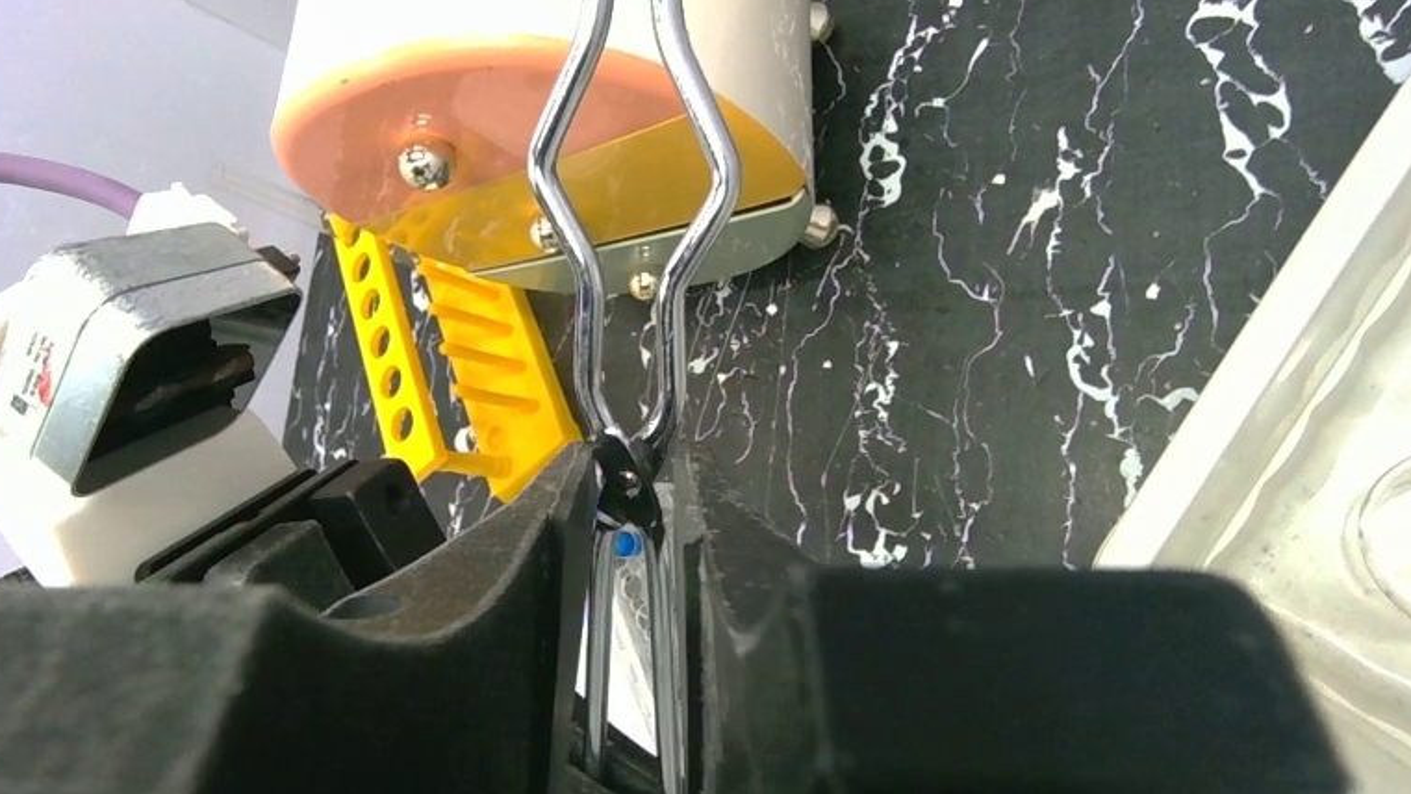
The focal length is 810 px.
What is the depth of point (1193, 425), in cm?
20.7
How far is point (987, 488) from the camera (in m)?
0.372
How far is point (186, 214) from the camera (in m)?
0.163
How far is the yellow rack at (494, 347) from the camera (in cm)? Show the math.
Physical size ≈ 11.5 cm
Opposite edges: (366, 373), (536, 327)
Size in the image = √((536 - 366)² + (373 - 327)²) = 176 px
Depth = focal length × physical size / size in the image = 810 × 11.5 / 176 = 52.9 cm
